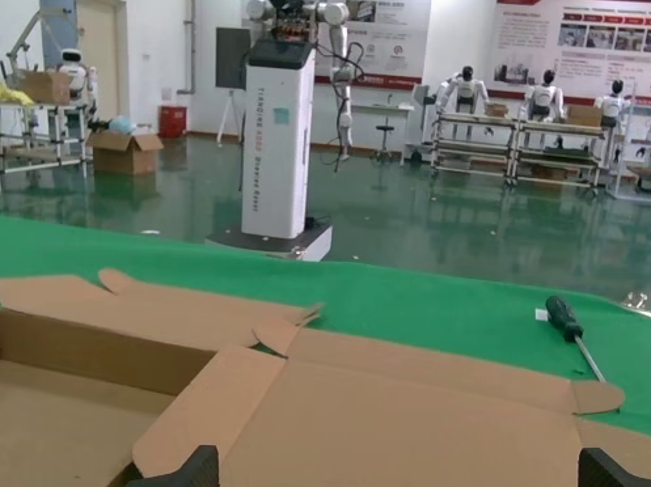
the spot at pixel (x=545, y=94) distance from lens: 19.1ft
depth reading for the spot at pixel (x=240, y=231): 9.2ft
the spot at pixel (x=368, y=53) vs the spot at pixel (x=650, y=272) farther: The spot at pixel (x=368, y=53)
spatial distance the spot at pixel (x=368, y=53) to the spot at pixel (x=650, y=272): 14.6ft
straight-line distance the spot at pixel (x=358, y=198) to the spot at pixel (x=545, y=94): 9.5ft
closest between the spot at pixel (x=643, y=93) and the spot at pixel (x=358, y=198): The spot at pixel (x=358, y=198)
